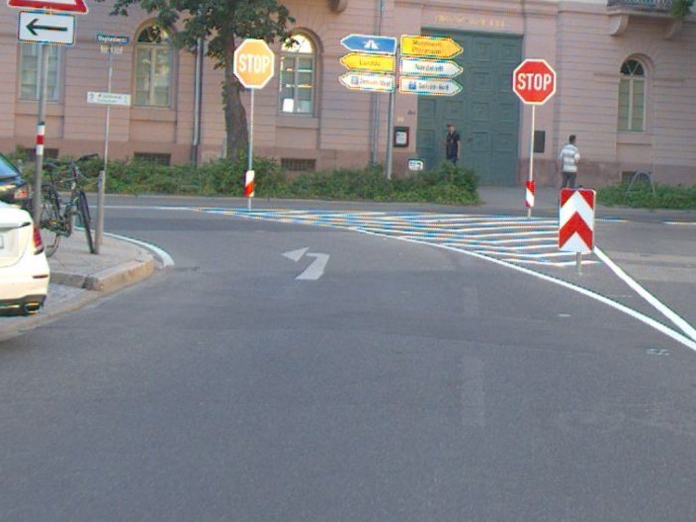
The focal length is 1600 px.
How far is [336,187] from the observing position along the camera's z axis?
135 feet

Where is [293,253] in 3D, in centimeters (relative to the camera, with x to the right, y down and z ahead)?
(-75, -11, 2255)

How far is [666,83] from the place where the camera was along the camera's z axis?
4980 cm

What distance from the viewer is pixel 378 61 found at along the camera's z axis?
41507 mm

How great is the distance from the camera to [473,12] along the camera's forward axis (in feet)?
158

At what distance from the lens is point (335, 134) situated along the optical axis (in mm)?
46547

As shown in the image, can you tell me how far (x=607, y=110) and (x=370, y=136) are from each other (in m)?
7.85

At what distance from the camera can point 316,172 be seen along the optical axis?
138 feet

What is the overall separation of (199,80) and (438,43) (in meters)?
7.57

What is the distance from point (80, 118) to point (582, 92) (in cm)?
1513

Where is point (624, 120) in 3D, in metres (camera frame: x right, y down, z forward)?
(8.73, -4.25, 49.99)

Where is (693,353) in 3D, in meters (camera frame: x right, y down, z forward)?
(2.70, 0.70, 12.41)

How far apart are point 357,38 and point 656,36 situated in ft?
41.7

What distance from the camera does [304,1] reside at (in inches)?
1809

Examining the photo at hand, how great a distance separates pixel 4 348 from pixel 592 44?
38.8 m

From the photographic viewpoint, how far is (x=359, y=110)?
153 feet

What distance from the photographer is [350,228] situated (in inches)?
1105
